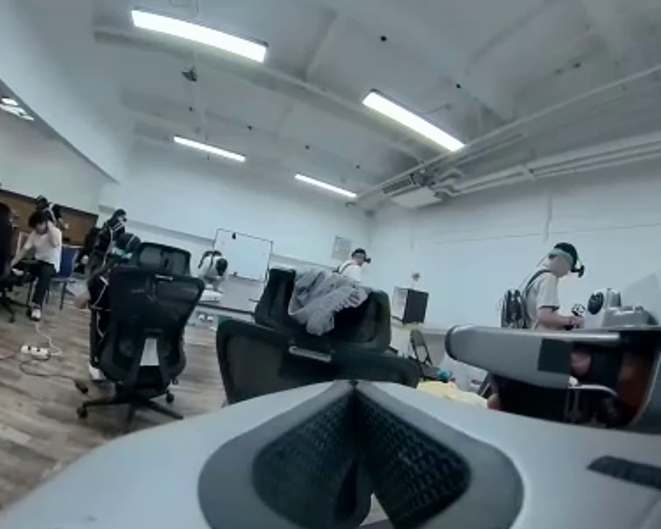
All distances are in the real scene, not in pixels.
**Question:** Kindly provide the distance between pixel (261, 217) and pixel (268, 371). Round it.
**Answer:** about 17 ft

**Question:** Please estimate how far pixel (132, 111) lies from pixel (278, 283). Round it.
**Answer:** about 17 ft

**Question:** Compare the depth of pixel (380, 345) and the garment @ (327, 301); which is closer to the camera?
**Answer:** the garment @ (327, 301)

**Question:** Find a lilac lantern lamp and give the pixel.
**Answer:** not in this picture

